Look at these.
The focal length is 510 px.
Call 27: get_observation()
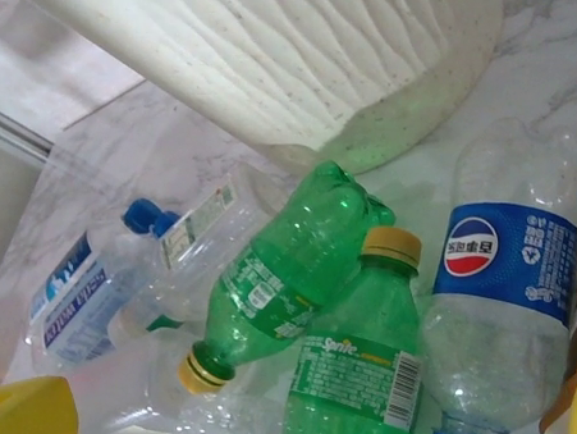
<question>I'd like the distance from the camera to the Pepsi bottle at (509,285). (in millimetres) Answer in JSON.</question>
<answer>{"answer_mm": 191}</answer>
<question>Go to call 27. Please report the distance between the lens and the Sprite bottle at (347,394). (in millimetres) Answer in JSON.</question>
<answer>{"answer_mm": 212}</answer>
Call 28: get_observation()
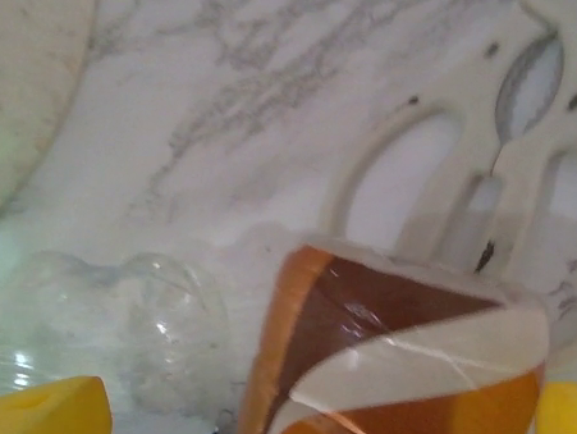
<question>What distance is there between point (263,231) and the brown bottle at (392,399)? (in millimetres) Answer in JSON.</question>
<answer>{"answer_mm": 91}</answer>
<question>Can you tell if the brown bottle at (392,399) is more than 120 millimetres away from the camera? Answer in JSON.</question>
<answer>{"answer": false}</answer>
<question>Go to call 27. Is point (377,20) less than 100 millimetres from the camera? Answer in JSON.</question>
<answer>{"answer": false}</answer>
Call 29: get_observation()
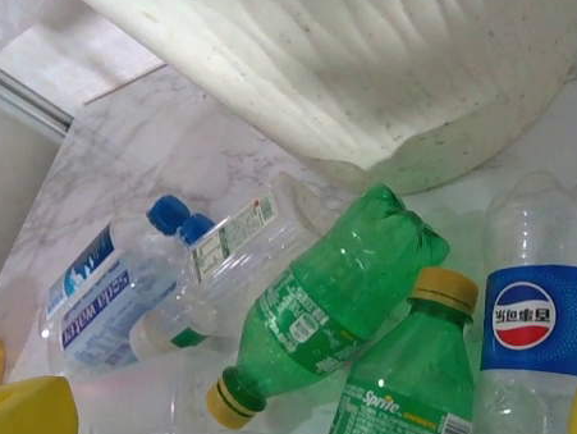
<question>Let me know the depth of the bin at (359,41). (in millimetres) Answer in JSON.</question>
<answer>{"answer_mm": 218}</answer>
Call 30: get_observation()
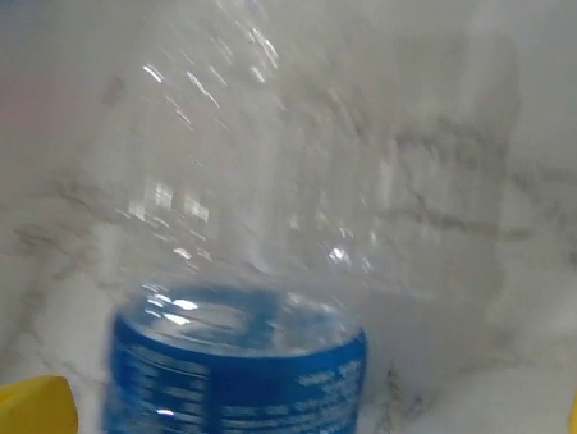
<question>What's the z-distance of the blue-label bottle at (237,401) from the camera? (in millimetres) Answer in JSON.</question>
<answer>{"answer_mm": 99}</answer>
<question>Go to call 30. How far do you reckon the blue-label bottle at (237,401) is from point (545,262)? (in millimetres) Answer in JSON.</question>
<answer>{"answer_mm": 80}</answer>
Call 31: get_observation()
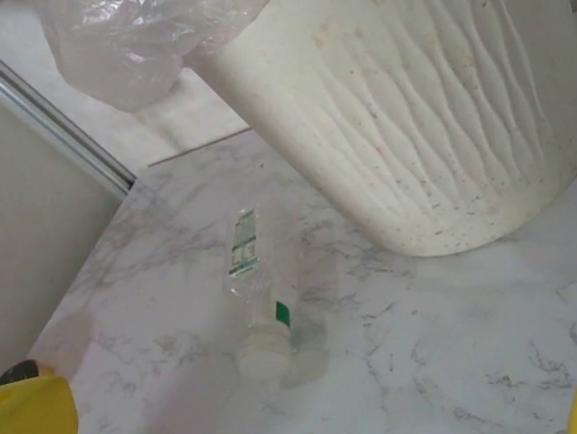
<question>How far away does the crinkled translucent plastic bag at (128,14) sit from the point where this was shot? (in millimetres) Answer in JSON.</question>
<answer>{"answer_mm": 224}</answer>
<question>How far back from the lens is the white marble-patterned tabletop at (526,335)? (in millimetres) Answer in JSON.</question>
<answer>{"answer_mm": 299}</answer>
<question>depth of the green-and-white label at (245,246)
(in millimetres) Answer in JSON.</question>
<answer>{"answer_mm": 440}</answer>
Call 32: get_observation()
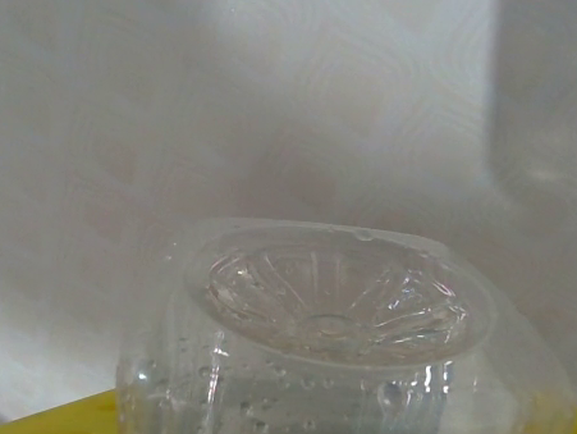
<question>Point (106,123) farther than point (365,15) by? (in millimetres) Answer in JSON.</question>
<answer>{"answer_mm": 61}</answer>
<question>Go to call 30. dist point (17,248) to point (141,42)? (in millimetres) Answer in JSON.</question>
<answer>{"answer_mm": 115}</answer>
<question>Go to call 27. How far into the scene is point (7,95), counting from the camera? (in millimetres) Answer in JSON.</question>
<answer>{"answer_mm": 783}</answer>
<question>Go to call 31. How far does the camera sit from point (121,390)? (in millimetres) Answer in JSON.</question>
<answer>{"answer_mm": 524}</answer>
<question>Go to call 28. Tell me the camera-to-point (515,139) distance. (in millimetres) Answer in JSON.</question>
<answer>{"answer_mm": 136}</answer>
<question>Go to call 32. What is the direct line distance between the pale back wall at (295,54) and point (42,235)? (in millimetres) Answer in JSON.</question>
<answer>{"answer_mm": 201}</answer>
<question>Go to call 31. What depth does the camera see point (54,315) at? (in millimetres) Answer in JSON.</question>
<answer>{"answer_mm": 742}</answer>
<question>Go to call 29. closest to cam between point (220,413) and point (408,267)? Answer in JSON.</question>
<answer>{"answer": "point (408,267)"}</answer>
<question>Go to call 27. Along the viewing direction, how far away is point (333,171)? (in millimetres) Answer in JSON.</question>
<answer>{"answer_mm": 287}</answer>
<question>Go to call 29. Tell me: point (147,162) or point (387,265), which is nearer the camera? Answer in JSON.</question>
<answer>{"answer": "point (387,265)"}</answer>
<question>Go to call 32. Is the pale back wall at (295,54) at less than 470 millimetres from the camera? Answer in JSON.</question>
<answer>{"answer": true}</answer>
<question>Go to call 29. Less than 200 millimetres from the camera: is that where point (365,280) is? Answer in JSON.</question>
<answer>{"answer": false}</answer>
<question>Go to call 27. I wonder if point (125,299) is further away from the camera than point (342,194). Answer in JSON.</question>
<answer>{"answer": true}</answer>
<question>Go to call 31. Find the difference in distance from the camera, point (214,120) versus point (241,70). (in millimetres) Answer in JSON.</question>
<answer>{"answer_mm": 484}</answer>
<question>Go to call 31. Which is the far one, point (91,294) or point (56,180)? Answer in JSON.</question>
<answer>{"answer": "point (56,180)"}</answer>
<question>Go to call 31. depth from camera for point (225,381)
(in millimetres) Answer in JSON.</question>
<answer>{"answer_mm": 437}</answer>
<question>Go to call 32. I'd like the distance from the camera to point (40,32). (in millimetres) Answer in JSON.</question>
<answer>{"answer_mm": 229}</answer>
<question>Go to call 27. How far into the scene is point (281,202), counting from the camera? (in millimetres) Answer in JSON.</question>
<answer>{"answer_mm": 339}</answer>
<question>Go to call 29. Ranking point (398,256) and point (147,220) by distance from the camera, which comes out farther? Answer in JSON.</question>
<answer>{"answer": "point (147,220)"}</answer>
